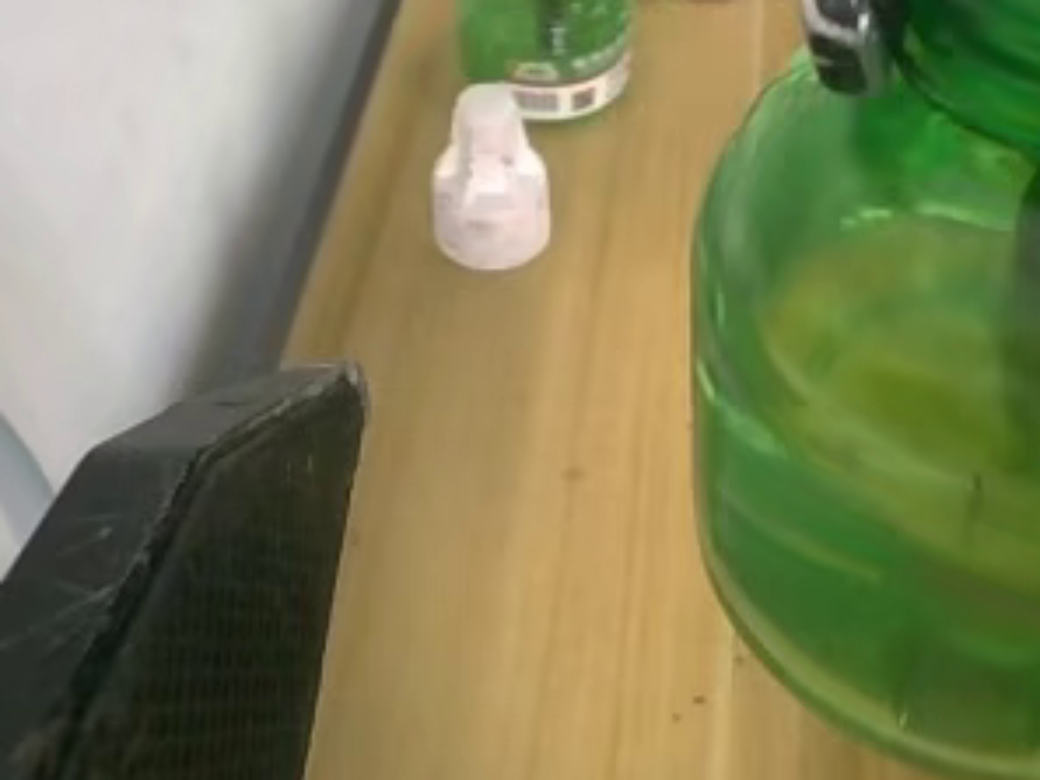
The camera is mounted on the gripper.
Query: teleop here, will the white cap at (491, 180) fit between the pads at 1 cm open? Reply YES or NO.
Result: NO
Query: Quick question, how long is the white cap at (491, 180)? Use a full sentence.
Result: The true length of the white cap at (491, 180), not its pixel size, is 4.2 cm.
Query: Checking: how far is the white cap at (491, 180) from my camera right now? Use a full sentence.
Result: Measured from the camera, the white cap at (491, 180) is 31.4 cm away.
